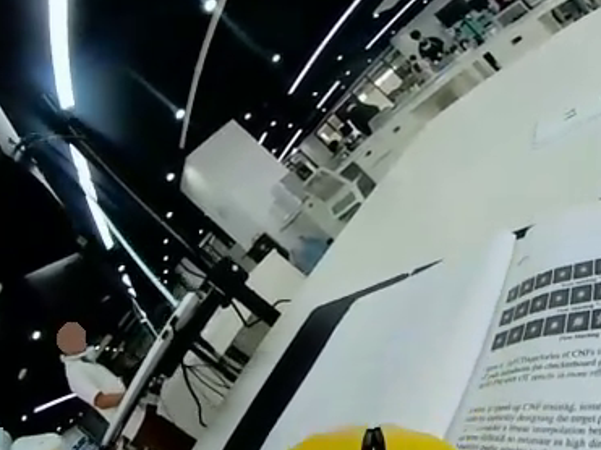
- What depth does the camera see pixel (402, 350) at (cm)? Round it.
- 18 centimeters
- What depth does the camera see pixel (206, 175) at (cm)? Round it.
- 451 centimeters
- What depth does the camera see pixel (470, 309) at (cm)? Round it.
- 15 centimeters
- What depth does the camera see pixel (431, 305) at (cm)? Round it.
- 19 centimeters
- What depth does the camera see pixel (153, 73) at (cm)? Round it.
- 319 centimeters
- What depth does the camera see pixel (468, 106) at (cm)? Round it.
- 63 centimeters
